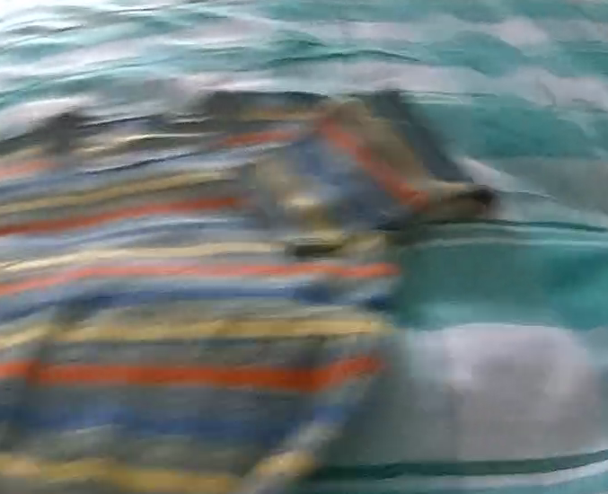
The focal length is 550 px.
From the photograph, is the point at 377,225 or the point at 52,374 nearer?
the point at 52,374

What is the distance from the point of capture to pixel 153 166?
399 mm

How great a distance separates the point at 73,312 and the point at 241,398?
114mm

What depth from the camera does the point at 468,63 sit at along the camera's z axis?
52.4 cm

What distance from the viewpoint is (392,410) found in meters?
0.217

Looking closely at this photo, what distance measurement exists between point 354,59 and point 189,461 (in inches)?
17.07

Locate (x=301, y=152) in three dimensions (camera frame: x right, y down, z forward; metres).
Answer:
(-0.001, -0.066, 0.384)

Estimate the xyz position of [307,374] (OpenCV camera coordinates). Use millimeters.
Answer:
(2, 53, 228)

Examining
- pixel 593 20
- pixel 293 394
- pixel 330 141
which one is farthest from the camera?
pixel 593 20

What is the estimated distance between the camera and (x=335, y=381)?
8.82 inches

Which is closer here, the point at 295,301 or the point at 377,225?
the point at 295,301

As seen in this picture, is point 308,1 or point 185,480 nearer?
point 185,480

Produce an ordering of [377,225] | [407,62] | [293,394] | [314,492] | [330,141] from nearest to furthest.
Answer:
[314,492], [293,394], [377,225], [330,141], [407,62]

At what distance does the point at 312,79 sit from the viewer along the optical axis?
492 mm

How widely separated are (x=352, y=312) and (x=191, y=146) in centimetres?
21.8

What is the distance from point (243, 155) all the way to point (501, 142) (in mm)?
189

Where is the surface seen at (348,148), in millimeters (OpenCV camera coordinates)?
(30, -66, 363)

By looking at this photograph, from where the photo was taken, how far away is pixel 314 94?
45.4 centimetres

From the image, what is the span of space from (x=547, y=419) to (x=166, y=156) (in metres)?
0.314

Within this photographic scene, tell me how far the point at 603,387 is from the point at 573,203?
0.528 ft

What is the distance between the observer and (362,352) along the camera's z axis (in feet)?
0.768

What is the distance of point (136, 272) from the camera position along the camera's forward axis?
0.296m

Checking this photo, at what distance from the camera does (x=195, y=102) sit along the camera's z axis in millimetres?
468
